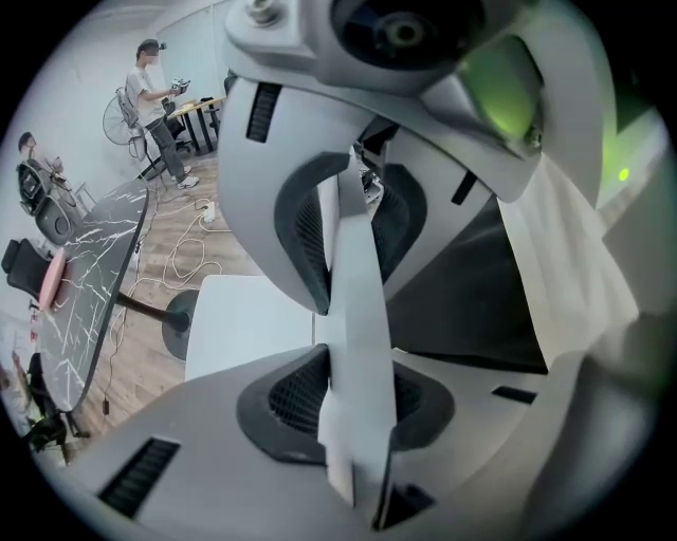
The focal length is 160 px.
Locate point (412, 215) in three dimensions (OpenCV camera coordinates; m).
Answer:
(0.042, -0.032, 0.085)

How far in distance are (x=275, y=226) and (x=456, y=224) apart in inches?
4.32

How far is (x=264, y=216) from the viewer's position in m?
0.085

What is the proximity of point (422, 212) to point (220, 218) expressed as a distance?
1.473 metres

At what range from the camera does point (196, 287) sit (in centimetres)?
83.0

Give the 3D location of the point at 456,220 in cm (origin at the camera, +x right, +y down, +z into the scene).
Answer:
(7.3, -3.1, 8.5)

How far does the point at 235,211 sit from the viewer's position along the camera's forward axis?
0.085 metres

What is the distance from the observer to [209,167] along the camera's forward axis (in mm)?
1406

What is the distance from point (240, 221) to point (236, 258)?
42.30 inches

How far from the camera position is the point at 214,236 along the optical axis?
1003 millimetres

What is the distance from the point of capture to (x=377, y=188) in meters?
1.288

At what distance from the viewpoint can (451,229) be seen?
85 mm

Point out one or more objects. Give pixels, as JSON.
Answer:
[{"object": "seat", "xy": [244, 316]}, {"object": "white backrest panel", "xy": [357, 264]}]

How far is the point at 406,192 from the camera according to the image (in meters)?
0.084
